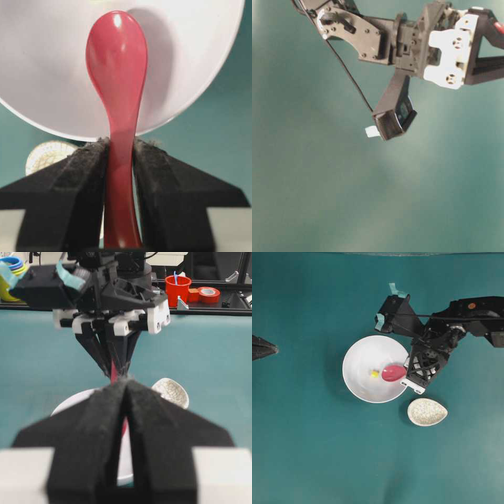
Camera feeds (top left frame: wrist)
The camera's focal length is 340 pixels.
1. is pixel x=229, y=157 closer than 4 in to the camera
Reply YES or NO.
NO
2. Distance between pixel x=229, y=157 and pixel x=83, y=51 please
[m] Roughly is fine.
0.13 m
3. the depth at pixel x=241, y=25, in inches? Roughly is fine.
8 in
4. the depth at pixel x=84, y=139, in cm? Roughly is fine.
18 cm
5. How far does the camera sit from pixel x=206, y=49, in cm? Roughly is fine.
16 cm
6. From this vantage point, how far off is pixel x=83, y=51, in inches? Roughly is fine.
8 in
